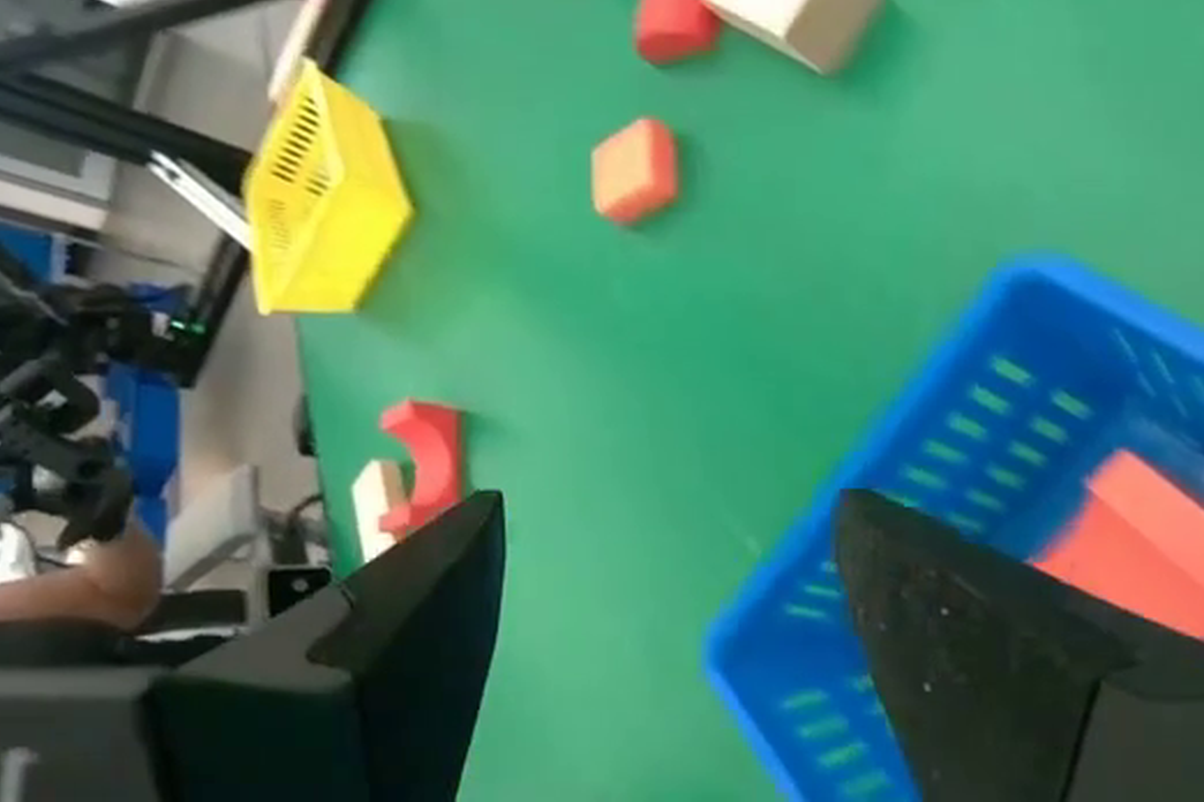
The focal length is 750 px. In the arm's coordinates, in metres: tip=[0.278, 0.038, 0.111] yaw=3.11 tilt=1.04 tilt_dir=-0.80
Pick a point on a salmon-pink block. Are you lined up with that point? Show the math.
Salmon-pink block: pixel (1147, 549)
Going straight down, the gripper lands at: (1000, 553)
Gap right in the picture ~ 0.037 m
Gap up in the picture ~ -0.003 m
Picture right, in the arm's axes = (cos(yaw), sin(yaw)) = (cos(3.11), sin(3.11)) = (-1.000, 0.032)
Picture up, in the arm's axes = (-sin(yaw), cos(yaw)) = (-0.032, -1.000)
Move = gap right * picture right + gap up * picture up = 0.037 * (-1.000, 0.032) + (-0.003) * (-0.032, -1.000) = (-0.037, 0.004) m
Target = tip + move = (0.278, 0.038) + (-0.037, 0.004) = (0.241, 0.042) m
Length of the move = sqrt((-0.037)**2 + 0.004**2) = 0.037 m
Lined up (within 0.02 m)? 0.037 >= 0.02, so no
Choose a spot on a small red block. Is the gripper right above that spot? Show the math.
Small red block: pixel (674, 17)
Going straight down, the gripper lands at: (1000, 553)
Gap right in the picture ~ -0.078 m
Gap up in the picture ~ 0.201 m
Picture right, in the arm's axes = (cos(yaw), sin(yaw)) = (cos(3.11), sin(3.11)) = (-1.000, 0.032)
Picture up, in the arm's axes = (-sin(yaw), cos(yaw)) = (-0.032, -1.000)
Move = gap right * picture right + gap up * picture up = -0.078 * (-1.000, 0.032) + 0.201 * (-0.032, -1.000) = (0.072, -0.203) m
Target = tip + move = (0.278, 0.038) + (0.072, -0.203) = (0.350, -0.165) m
Length of the move = sqrt(0.072**2 + (-0.203)**2) = 0.215 m
Lined up (within 0.02 m)? 0.215 >= 0.02, so no
